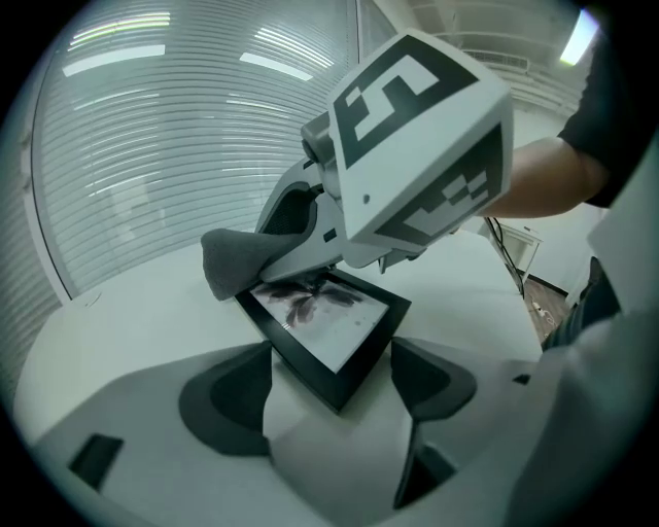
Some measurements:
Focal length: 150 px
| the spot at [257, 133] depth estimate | 33.5 cm |
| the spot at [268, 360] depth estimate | 6.2 cm |
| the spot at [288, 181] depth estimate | 13.4 cm |
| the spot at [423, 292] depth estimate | 17.9 cm |
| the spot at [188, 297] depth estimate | 15.6 cm |
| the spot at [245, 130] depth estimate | 30.9 cm |
